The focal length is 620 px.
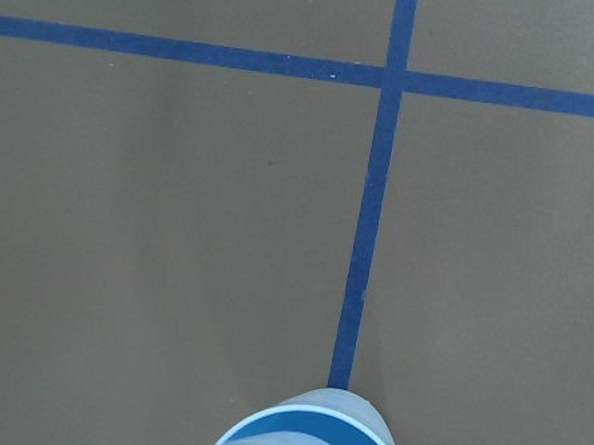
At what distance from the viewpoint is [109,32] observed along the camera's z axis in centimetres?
32.0

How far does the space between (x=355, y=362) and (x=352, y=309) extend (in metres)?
0.025

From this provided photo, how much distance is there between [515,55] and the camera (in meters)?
0.282

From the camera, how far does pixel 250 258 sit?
299mm

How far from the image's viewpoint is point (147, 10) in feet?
1.039

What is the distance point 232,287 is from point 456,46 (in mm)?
156

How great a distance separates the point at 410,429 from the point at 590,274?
10.8cm

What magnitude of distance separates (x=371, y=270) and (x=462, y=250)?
43 mm

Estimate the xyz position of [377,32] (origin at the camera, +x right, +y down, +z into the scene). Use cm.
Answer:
(3.8, -8.9, 29.5)

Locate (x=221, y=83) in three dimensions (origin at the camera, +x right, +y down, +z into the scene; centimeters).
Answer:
(-3.7, -6.8, 30.7)

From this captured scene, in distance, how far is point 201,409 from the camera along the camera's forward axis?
299mm

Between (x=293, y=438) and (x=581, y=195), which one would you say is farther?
(x=581, y=195)

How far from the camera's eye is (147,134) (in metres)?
0.313

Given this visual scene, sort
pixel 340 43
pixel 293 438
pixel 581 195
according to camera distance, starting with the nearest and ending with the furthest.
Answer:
pixel 293 438
pixel 581 195
pixel 340 43

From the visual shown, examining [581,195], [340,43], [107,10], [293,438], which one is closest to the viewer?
[293,438]

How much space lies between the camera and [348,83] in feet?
0.971

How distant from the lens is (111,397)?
307 millimetres

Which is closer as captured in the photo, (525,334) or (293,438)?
(293,438)

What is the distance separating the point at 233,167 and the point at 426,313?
0.379 feet

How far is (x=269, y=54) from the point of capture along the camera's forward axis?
0.304 meters

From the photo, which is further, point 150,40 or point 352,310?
point 150,40

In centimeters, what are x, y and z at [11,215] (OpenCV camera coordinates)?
(-14.5, -0.3, 32.3)

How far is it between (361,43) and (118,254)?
0.157m
